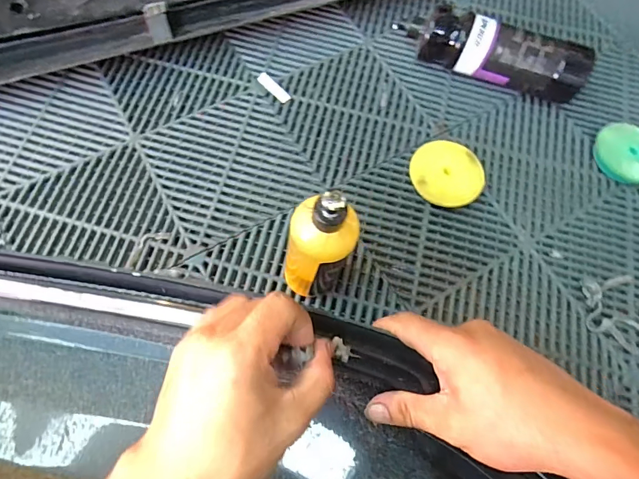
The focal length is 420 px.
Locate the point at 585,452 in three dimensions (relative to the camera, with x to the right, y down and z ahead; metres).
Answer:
(0.137, 0.111, 0.227)

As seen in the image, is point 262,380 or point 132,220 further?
point 132,220

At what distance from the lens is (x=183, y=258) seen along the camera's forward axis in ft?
1.709

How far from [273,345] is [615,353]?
0.513 meters

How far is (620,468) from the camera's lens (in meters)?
0.220

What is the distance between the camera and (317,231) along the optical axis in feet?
1.214

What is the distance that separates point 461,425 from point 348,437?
0.102 metres

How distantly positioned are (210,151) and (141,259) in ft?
0.590

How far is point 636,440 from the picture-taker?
9.08 inches

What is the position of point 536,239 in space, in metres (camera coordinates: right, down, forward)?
(0.294, 0.000, 0.592)

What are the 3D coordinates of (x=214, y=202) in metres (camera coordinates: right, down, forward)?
(-0.143, -0.050, 0.557)

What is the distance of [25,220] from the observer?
0.512m

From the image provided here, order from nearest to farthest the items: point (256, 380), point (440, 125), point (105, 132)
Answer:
point (256, 380), point (105, 132), point (440, 125)

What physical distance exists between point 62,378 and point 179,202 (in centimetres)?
27.1

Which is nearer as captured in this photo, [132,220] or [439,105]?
[132,220]

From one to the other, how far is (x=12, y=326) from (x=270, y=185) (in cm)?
34.0

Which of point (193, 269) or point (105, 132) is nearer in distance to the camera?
point (193, 269)

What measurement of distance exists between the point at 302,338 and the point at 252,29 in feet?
1.879

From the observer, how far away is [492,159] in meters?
0.630

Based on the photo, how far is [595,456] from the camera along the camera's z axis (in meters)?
0.225

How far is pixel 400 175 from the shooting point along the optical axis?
0.601m

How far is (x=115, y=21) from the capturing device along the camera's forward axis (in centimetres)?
60.9

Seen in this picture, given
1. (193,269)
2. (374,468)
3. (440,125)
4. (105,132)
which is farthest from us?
(440,125)
